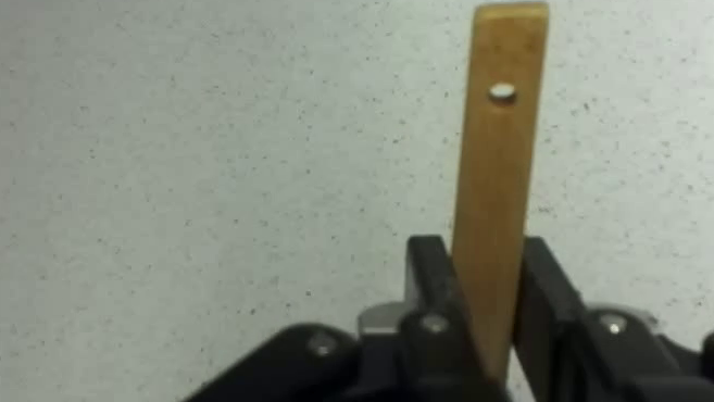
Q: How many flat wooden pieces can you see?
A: One
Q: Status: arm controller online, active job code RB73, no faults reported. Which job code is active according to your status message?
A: The active job code is RB73.
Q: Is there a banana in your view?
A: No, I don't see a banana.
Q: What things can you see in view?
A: A flat wooden piece, black gripper fingers, a speckled pale surface
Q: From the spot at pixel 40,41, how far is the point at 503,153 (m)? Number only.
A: 0.39
